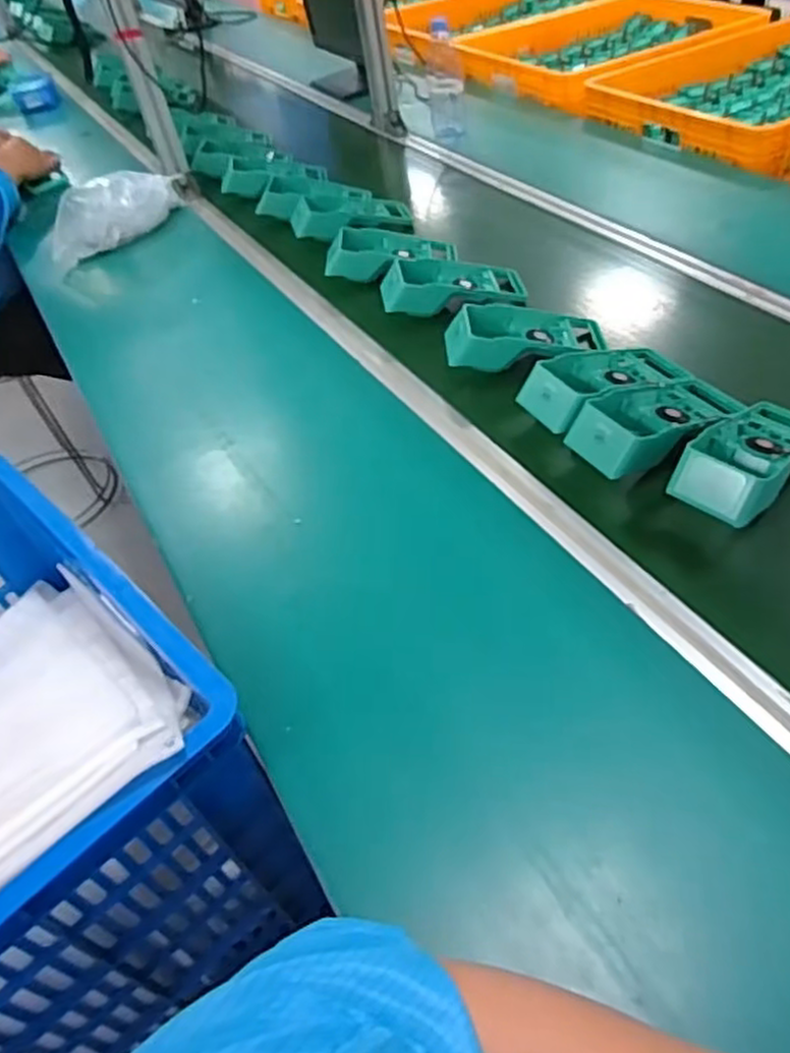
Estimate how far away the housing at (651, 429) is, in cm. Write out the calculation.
Opposite edges: (564, 442), (739, 404)
True size ≈ 18.2 cm
Size in the image = √((739 − 564)² + (442 − 404)²) = 179 px
Focal length ≈ 730 px
Depth = focal length × true size / size in the image = 730 × 18.2 / 179 = 74.2 cm
